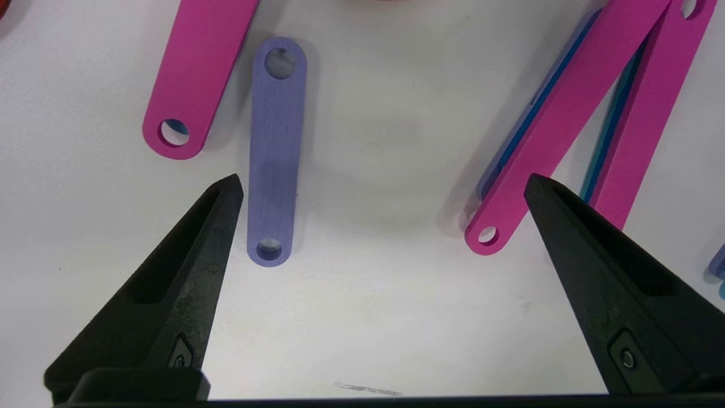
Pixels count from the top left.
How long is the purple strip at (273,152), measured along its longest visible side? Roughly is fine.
87 mm
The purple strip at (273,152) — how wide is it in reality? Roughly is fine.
18 mm
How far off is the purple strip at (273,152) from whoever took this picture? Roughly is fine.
134 mm
